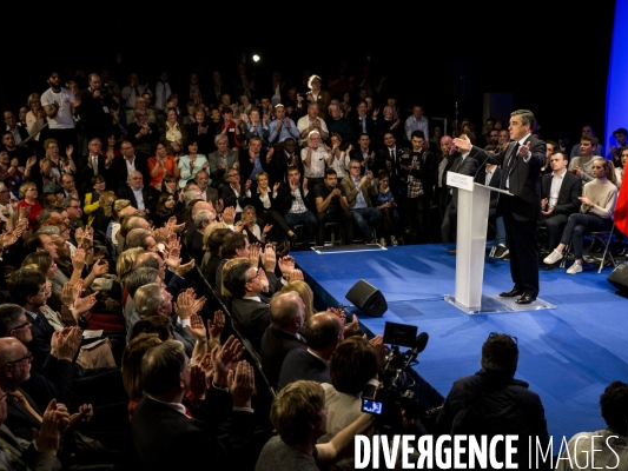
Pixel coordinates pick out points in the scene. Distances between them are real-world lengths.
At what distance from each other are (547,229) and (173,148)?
5.07 metres

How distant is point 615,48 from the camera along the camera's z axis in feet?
33.3

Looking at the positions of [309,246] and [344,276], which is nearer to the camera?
[344,276]

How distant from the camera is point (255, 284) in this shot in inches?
179

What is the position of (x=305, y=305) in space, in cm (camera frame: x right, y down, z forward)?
(-5, 45, 459)

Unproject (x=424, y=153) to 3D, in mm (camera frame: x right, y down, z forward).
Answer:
(1562, -1155, 10093)

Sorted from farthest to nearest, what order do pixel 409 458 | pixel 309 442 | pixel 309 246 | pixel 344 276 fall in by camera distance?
pixel 309 246, pixel 344 276, pixel 409 458, pixel 309 442

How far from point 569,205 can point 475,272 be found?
9.17 feet

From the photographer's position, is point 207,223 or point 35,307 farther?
point 207,223

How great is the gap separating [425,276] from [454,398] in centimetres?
401

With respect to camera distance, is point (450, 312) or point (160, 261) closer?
point (160, 261)

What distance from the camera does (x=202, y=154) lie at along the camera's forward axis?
10.1 meters

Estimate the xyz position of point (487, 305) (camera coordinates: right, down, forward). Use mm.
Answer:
(1489, 603, 6158)

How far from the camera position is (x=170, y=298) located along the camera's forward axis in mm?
4094

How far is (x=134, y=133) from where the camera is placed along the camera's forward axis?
1058cm

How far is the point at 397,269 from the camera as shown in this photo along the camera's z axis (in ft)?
25.2

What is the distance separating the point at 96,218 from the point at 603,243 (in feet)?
19.8

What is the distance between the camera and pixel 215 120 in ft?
34.8

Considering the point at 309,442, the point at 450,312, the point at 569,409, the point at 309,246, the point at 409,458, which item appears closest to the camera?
the point at 309,442

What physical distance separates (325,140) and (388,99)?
64.3 inches

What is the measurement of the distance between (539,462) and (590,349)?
2.15 m

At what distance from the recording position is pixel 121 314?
5191mm

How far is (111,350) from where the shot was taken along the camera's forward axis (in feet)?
14.4
